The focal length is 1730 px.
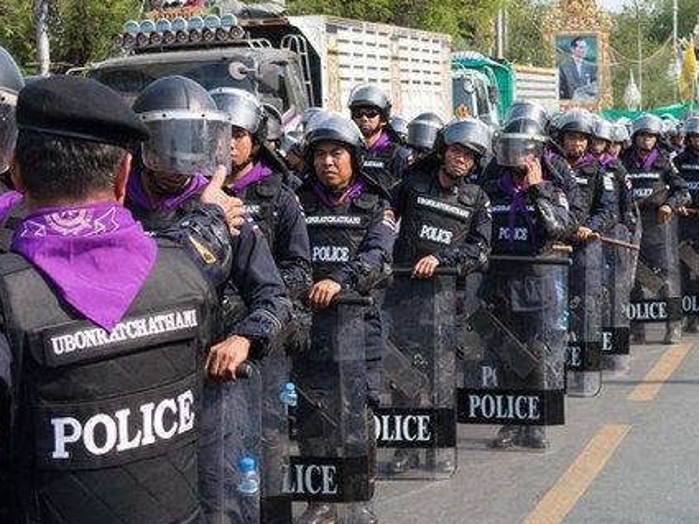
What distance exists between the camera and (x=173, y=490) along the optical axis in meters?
3.51

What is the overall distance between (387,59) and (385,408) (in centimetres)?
1274

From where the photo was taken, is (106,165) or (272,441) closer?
(106,165)

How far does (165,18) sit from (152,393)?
46.3 ft

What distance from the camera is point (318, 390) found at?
25.1 ft

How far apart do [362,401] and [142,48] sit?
946cm

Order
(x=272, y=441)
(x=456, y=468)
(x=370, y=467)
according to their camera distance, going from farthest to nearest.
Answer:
(x=456, y=468)
(x=370, y=467)
(x=272, y=441)

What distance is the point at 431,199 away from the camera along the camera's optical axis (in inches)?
383

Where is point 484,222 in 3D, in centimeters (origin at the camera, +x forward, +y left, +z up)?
(974, -76, 22)

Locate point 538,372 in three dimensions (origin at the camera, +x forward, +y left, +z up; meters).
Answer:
(9.94, -1.08, -0.63)

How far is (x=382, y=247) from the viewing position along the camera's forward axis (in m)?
8.34

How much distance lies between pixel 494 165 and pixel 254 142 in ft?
12.0

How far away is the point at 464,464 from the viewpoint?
32.0ft

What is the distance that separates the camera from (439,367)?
9005mm

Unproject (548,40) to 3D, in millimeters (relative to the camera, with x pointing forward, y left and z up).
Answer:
(63073, -7245, 8083)

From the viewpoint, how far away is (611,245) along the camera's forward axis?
1312 centimetres

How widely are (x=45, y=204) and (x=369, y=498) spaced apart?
4.59 metres

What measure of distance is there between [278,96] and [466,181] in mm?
6393

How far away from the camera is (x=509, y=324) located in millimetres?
10029

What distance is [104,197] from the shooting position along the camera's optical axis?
11.3 ft

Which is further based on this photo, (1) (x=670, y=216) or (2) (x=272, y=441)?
(1) (x=670, y=216)

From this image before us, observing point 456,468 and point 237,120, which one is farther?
point 456,468

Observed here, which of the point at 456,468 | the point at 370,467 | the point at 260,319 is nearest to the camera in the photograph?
the point at 260,319
